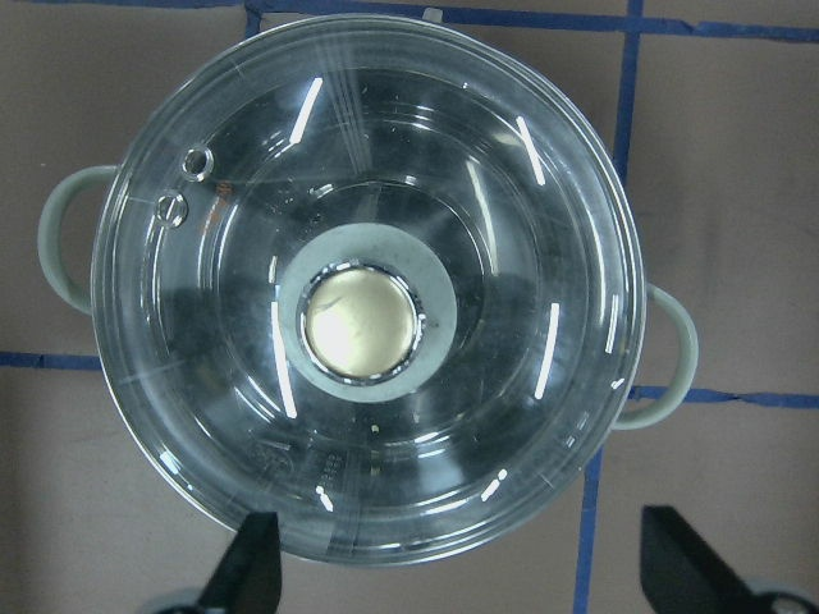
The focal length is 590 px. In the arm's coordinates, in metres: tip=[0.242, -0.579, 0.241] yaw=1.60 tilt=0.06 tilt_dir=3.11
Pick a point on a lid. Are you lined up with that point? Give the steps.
Lid: pixel (367, 293)
Spot straight below the gripper: (432, 379)
Offset right in the image ~ -0.026 m
Offset up in the image ~ 0.062 m
Image right, in the arm's axes = (cos(yaw), sin(yaw)) = (cos(1.60), sin(1.60)) = (-0.029, 1.000)
Image up, in the arm's axes = (-sin(yaw), cos(yaw)) = (-1.000, -0.029)
Move = offset right * image right + offset up * image up = -0.026 * (-0.029, 1.000) + 0.062 * (-1.000, -0.029) = (-0.061, -0.028) m
Target = tip + move = (0.242, -0.579) + (-0.061, -0.028) = (0.181, -0.607) m
Length of the move = sqrt((-0.061)**2 + (-0.028)**2) = 0.067 m
Lined up (within 0.02 m)? 0.067 >= 0.02, so no
